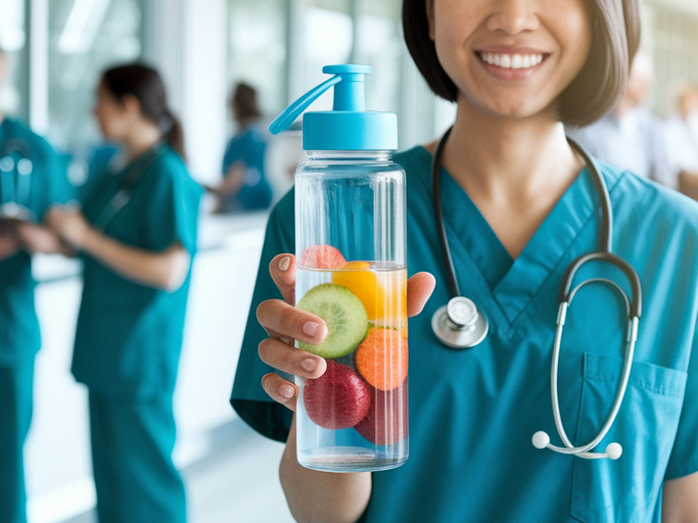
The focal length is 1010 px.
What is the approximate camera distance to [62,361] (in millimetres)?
3332

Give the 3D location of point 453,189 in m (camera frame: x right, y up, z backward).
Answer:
(0.10, 0.07, -0.99)

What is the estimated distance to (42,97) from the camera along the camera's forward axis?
12.9 feet

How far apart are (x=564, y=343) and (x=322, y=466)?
25cm

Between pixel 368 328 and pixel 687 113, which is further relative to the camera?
pixel 687 113

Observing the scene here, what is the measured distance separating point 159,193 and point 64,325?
3.22 feet

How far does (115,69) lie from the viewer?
265cm

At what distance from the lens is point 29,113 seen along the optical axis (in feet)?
12.8

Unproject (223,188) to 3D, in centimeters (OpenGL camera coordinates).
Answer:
(-58, 34, -463)

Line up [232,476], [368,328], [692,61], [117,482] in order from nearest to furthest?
[368,328]
[117,482]
[232,476]
[692,61]

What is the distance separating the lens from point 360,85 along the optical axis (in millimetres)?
754

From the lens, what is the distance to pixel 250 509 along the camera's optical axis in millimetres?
3481

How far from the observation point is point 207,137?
456 centimetres

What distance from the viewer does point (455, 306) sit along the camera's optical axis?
2.93ft

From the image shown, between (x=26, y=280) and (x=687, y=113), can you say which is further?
(x=687, y=113)

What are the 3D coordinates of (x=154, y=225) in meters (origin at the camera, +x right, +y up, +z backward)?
(-0.49, 0.09, -2.55)

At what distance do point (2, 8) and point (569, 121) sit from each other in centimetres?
327

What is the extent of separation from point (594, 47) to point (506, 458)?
37cm

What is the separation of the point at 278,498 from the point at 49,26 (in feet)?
6.73

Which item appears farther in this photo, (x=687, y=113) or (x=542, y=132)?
(x=687, y=113)

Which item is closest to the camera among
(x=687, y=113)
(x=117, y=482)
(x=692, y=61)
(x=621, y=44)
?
(x=621, y=44)

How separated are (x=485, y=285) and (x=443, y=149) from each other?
0.15 meters

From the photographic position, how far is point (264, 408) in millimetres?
987
